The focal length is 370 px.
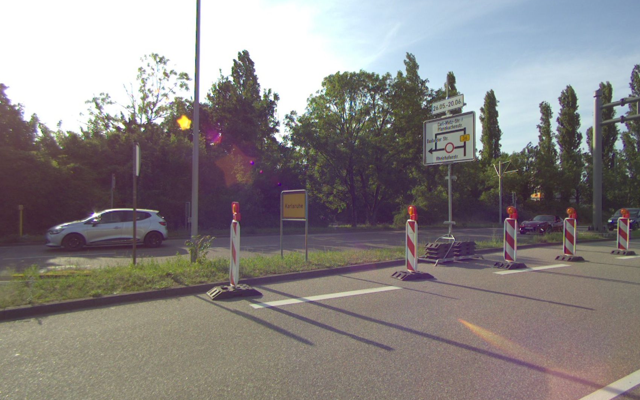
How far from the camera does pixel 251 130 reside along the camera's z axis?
31139 millimetres

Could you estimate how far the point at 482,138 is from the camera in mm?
73174

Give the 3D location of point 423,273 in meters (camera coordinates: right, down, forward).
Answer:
(2.17, 1.48, 7.83)

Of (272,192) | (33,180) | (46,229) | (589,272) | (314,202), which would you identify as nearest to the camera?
(589,272)

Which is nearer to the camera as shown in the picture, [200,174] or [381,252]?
[381,252]

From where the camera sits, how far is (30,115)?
20.9 metres

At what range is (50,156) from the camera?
20526mm

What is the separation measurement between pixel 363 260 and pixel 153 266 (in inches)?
189

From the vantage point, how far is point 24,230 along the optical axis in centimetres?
1642

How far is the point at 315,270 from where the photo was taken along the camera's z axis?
26.2 feet

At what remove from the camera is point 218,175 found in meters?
24.7

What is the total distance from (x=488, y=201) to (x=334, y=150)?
33.4 m

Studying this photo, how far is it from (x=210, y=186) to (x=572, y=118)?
78250mm

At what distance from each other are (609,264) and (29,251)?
17340mm

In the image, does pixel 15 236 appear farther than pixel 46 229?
No

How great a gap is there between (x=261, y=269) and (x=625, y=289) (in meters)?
6.71

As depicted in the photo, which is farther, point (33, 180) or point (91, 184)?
point (91, 184)

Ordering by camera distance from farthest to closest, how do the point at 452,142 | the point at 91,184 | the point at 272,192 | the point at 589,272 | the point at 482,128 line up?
the point at 482,128, the point at 272,192, the point at 91,184, the point at 452,142, the point at 589,272

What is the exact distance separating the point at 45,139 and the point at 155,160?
295 inches

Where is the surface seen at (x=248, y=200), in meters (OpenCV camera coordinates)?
(-4.75, 0.05, 24.31)

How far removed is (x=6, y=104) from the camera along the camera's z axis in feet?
73.3

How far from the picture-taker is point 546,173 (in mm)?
50655

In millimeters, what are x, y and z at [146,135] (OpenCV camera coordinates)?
(-11483, -4112, 24208)
